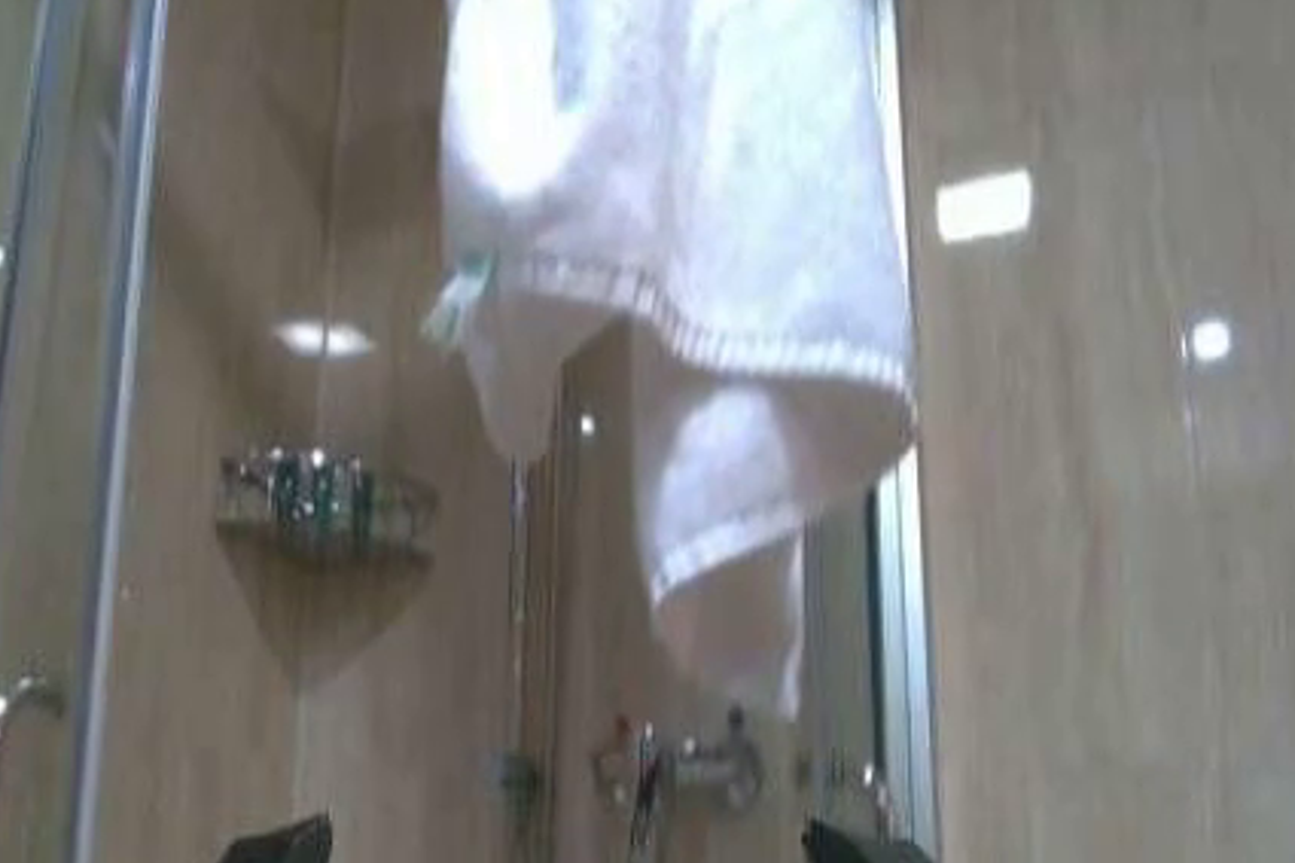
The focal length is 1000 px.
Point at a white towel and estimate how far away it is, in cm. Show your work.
Pixel: (662, 123)
Endpoints: (449, 242), (894, 242)
Span in the image = 894 - 449 = 445 px
True span: about 25.3 cm
Depth = focal length * true span / span in the image = 1000 * 25.3 / 445 = 56.9 cm
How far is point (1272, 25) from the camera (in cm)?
111.1
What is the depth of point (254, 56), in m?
1.483
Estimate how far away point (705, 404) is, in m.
0.573
